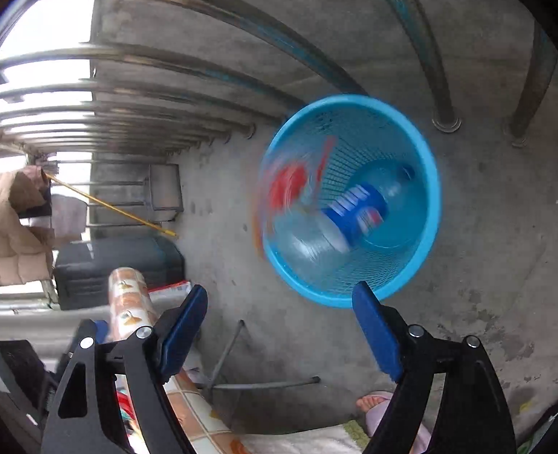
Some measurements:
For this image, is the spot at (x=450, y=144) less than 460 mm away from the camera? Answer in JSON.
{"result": true}
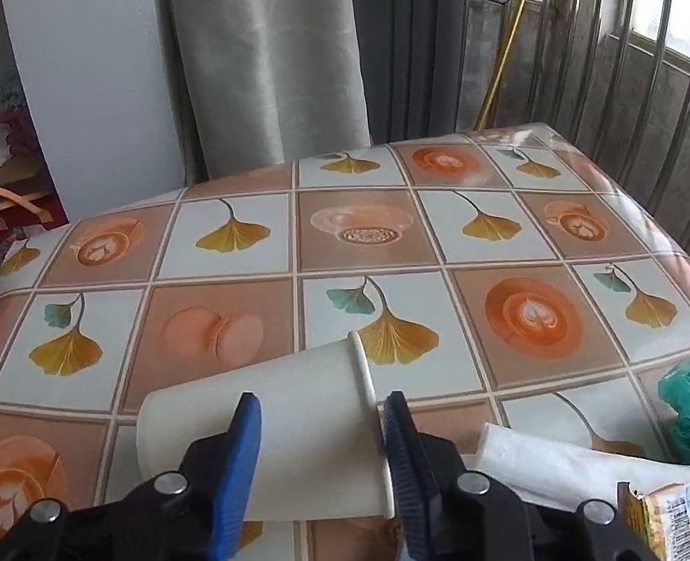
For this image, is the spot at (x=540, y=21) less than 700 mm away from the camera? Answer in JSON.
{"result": false}
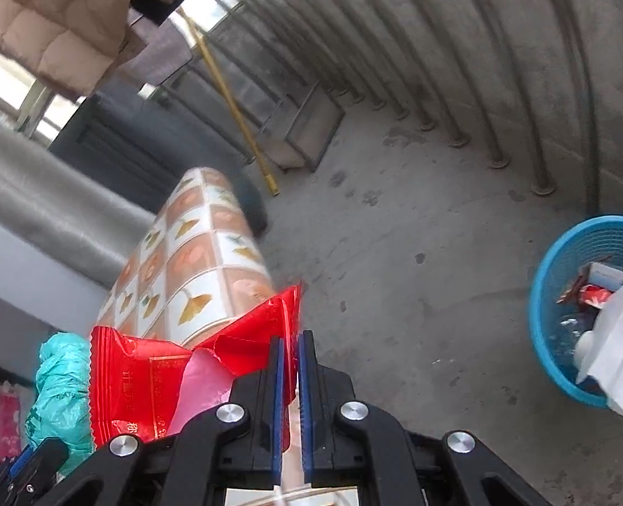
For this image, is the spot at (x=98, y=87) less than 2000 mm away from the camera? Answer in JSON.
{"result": true}
